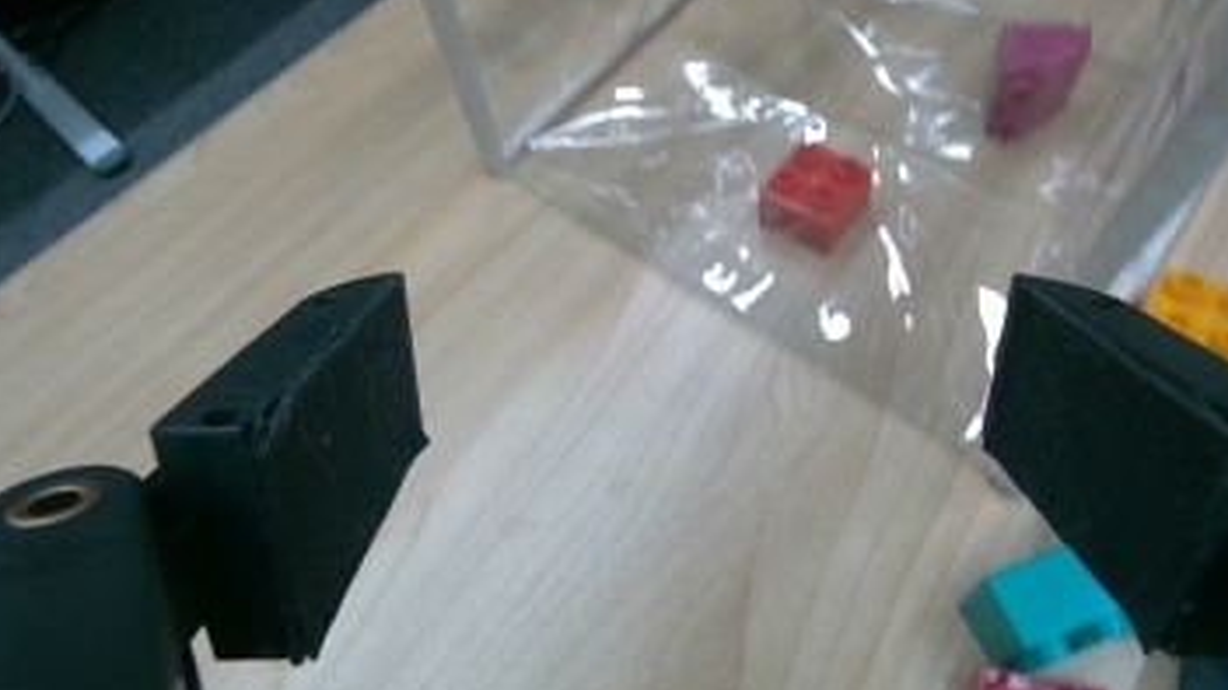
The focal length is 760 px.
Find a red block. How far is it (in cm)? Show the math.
Pixel: (813, 194)
Opposite edges: (771, 176), (854, 213)
Size in pixels = sqrt((854 - 771)^2 + (213 - 176)^2) = 91 px
True size ≈ 3.4 cm
Depth = focal length * true size / size in pixels = 760 * 3.4 / 91 = 28.4 cm
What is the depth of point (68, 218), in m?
1.390
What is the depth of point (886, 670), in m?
0.214
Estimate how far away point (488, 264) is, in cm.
31.4
